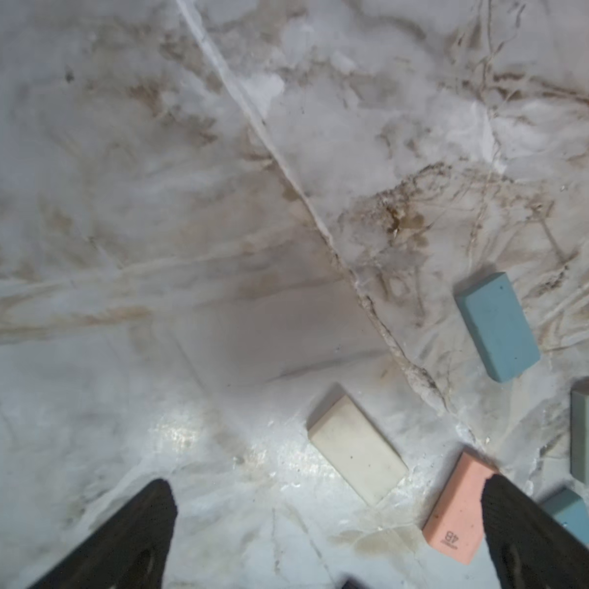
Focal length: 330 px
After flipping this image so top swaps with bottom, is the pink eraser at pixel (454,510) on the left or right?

right

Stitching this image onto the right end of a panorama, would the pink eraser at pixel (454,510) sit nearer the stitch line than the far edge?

no

